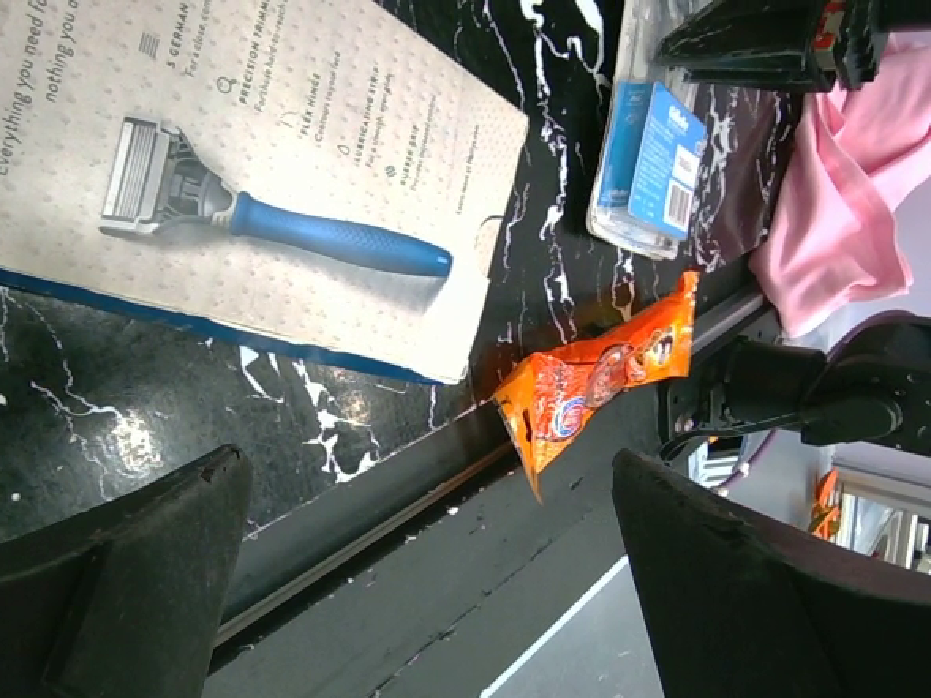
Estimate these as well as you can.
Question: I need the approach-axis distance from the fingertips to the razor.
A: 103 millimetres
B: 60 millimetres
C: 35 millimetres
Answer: B

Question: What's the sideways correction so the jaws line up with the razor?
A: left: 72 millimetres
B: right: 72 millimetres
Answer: A

